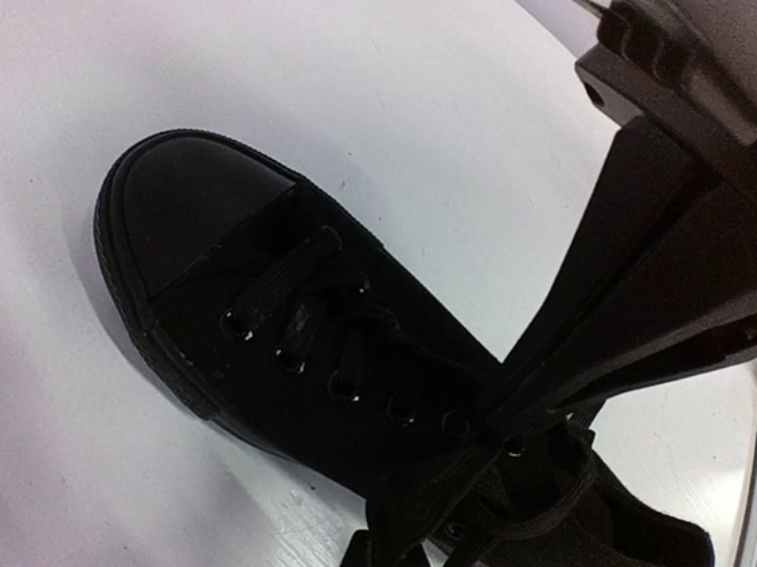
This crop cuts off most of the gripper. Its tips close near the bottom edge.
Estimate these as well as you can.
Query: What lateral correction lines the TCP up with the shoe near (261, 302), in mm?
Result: 34mm to the left
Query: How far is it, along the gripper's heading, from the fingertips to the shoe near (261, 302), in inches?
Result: ~1.7in
